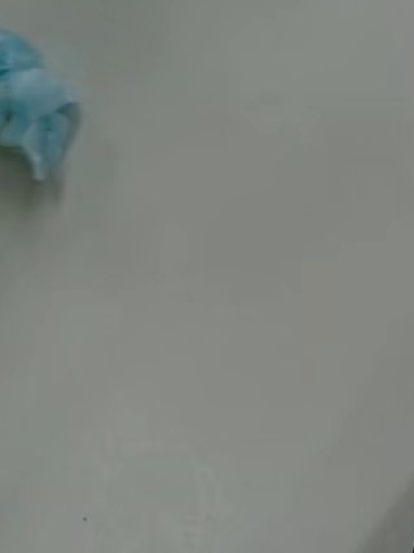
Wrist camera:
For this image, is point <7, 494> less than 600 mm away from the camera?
yes
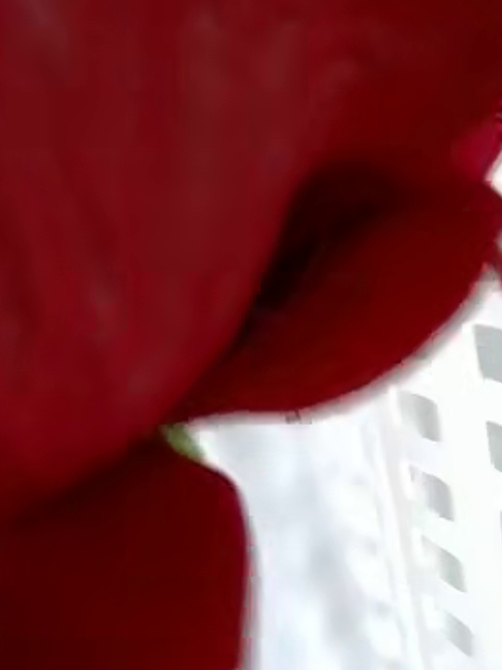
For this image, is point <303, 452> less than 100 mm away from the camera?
no
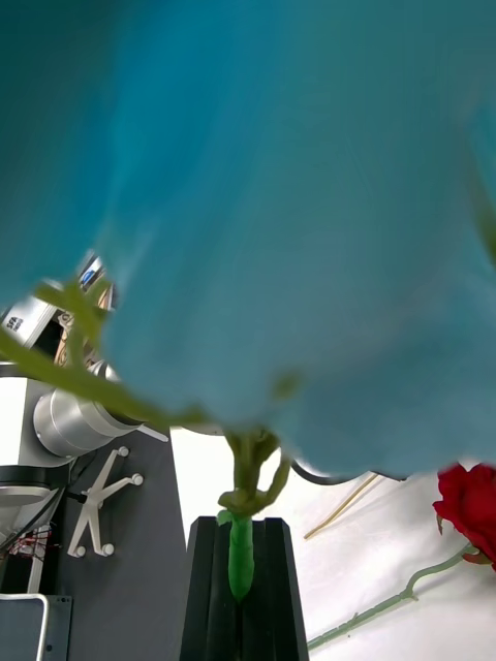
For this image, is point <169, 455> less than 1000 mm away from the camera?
no
